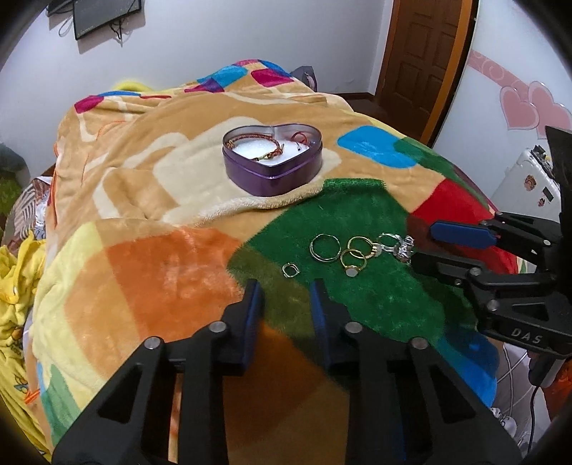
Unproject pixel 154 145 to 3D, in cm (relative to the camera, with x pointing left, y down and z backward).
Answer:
(17.1, -11.0, -23.4)

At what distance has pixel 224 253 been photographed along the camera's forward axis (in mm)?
151

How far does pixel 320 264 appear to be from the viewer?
0.478 ft

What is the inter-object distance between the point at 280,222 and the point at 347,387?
0.407ft

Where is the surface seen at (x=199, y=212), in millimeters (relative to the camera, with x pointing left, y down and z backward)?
(72, -15, -174)

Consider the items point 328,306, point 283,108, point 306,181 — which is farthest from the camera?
point 283,108

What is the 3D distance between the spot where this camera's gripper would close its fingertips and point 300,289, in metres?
0.010

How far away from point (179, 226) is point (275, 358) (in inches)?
4.78

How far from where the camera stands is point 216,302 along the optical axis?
0.349 feet

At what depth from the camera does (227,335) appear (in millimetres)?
74

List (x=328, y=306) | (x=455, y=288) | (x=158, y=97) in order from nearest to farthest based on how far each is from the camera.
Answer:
(x=328, y=306) → (x=455, y=288) → (x=158, y=97)

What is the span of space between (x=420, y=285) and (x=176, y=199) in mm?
218

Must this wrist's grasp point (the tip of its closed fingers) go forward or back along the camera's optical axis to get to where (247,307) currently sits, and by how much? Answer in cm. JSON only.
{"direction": "back", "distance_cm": 3.8}

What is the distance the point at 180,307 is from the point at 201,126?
0.793 ft

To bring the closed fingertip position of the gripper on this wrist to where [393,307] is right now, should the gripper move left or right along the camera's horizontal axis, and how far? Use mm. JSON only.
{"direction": "right", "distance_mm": 69}

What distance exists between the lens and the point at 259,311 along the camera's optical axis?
0.341 ft

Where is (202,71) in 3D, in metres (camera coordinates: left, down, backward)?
(0.521, -0.989, -1.024)

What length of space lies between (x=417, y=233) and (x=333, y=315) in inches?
4.84

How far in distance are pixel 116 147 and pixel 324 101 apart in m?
0.456

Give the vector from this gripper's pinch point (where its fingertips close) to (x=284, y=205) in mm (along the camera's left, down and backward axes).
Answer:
(1, -56, -48)

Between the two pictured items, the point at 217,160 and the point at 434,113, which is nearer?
the point at 217,160

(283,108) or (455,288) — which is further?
(283,108)

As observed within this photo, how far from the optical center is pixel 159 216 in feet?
0.569

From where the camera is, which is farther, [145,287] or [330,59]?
[330,59]

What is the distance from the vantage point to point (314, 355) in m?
0.100

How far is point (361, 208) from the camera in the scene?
0.180m

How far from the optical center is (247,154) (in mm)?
208
